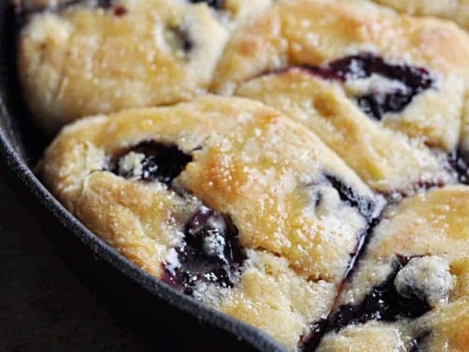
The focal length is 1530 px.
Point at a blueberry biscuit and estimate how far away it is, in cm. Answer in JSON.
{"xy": [220, 205], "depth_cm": 35.5}
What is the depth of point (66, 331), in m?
0.39
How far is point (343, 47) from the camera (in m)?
0.39
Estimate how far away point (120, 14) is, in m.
0.41
